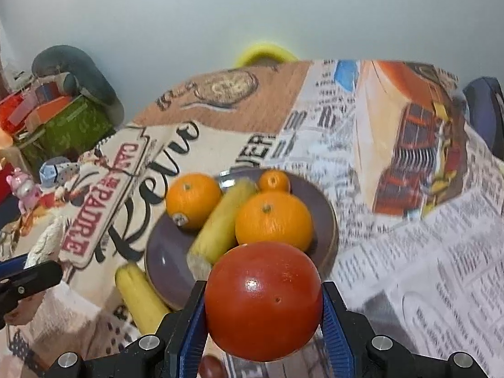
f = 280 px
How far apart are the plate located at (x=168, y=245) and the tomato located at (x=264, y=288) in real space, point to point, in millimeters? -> 218 millimeters
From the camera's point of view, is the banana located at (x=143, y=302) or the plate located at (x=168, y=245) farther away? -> That's the plate.
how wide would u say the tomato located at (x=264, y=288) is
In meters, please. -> Maybe 0.044 meters.
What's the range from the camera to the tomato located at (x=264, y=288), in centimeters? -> Close to 9.5 centimeters.
